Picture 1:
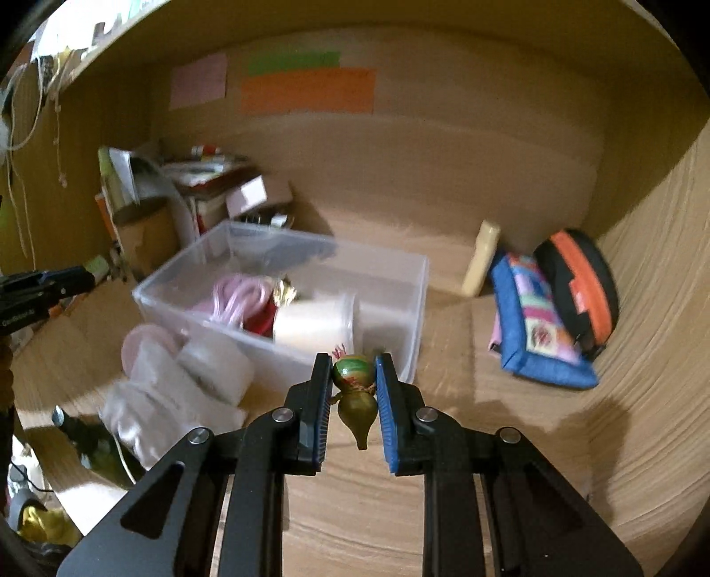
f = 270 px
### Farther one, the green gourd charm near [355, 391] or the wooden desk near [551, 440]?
wooden desk

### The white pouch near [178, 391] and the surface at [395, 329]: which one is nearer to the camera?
white pouch near [178, 391]

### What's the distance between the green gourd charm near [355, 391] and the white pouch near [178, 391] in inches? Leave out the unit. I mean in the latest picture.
5.6

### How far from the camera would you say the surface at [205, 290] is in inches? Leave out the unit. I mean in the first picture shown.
12.2

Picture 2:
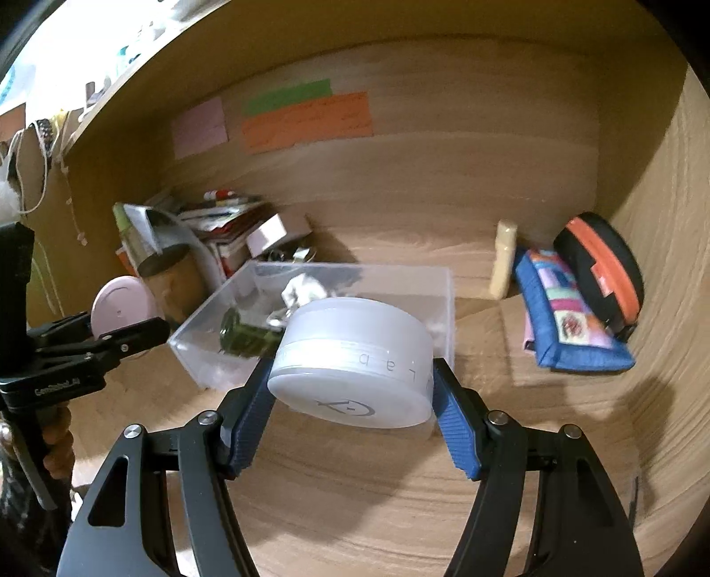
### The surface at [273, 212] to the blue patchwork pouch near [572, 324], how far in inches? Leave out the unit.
17.4

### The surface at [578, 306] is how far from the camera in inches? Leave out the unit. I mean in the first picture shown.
7.7

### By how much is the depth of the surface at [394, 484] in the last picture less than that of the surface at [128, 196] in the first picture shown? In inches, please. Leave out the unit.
5.1

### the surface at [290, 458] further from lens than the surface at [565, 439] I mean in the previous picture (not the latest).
no

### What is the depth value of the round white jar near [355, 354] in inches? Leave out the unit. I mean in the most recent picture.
3.3

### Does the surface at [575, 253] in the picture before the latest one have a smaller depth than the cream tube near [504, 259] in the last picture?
yes

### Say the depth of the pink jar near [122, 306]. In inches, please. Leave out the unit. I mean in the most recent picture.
5.7

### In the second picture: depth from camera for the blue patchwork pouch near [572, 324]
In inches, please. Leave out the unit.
7.6

